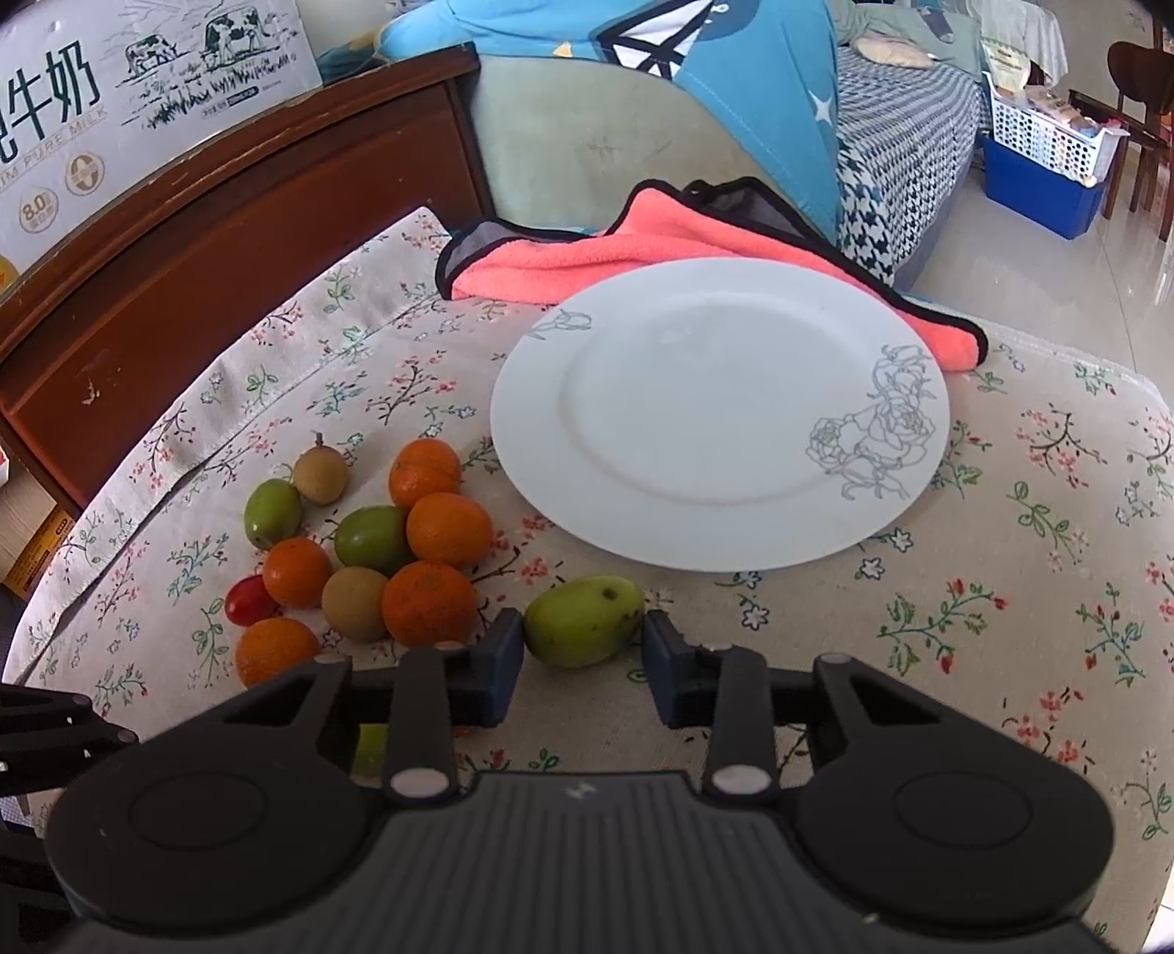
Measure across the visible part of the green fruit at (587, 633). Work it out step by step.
True size ~ 2.7 cm
Endpoints: (577, 578), (594, 664)
Apparent size = sqrt((594 - 577)**2 + (664 - 578)**2) = 88 px
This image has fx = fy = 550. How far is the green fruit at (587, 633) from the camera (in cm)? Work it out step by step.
Depth = focal length * true size / apparent size = 550 * 2.7 / 88 = 16.9 cm
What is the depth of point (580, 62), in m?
0.310
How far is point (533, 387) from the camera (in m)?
0.252
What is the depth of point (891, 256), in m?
0.385
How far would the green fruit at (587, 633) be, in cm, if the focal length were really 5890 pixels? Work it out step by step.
Depth = focal length * true size / apparent size = 5890 * 2.7 / 88 = 180.7 cm
